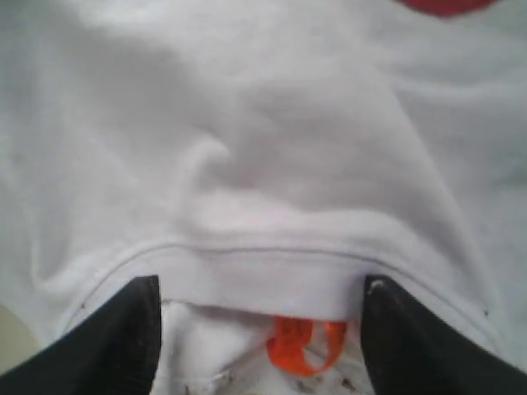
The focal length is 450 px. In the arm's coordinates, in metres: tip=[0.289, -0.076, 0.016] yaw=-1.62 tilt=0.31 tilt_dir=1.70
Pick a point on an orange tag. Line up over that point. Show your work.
Orange tag: pixel (293, 332)
Going straight down, the gripper lands at: (276, 283)
Error right in the picture ≈ 0.004 m
Error up in the picture ≈ -0.022 m
Picture right, in the arm's axes = (cos(yaw), sin(yaw)) = (cos(-1.62), sin(-1.62)) = (-0.049, -0.999)
Picture up, in the arm's axes = (-sin(yaw), cos(yaw)) = (0.999, -0.049)
Move = error right · picture right + error up · picture up = 0.004 · (-0.049, -0.999) + (-0.022) · (0.999, -0.049) = (-0.022, -0.003) m
Goal = tip + move = (0.289, -0.076) + (-0.022, -0.003) = (0.267, -0.079) m
Length of the move = √((-0.022)² + (-0.003)²) = 0.022 m
Already lined up (within 0.02 m)? 0.022 ≥ 0.02, so no
